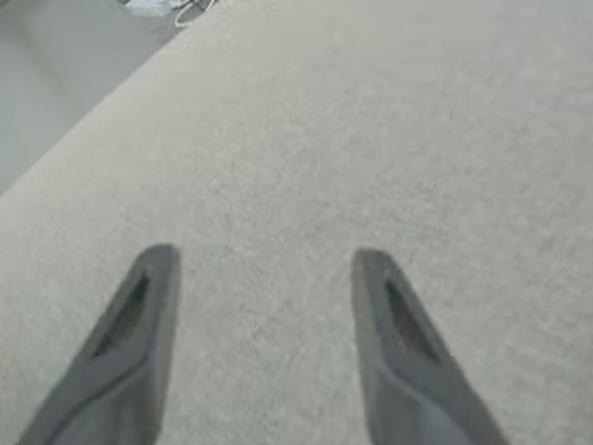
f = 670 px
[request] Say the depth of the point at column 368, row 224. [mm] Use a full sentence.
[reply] Measured from the camera, the point at column 368, row 224 is 252 mm away.
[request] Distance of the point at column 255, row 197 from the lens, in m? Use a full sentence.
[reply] Along the camera's viewing axis, the point at column 255, row 197 is 0.30 m out.
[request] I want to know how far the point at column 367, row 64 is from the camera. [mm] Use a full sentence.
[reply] The estimated depth of the point at column 367, row 64 from the camera is 343 mm.
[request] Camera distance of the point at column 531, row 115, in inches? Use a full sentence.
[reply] The distance from the camera to the point at column 531, row 115 is 10 in.
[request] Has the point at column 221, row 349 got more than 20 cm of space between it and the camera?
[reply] yes
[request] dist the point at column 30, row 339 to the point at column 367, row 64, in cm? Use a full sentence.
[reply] The point at column 30, row 339 and the point at column 367, row 64 are 22 cm apart.
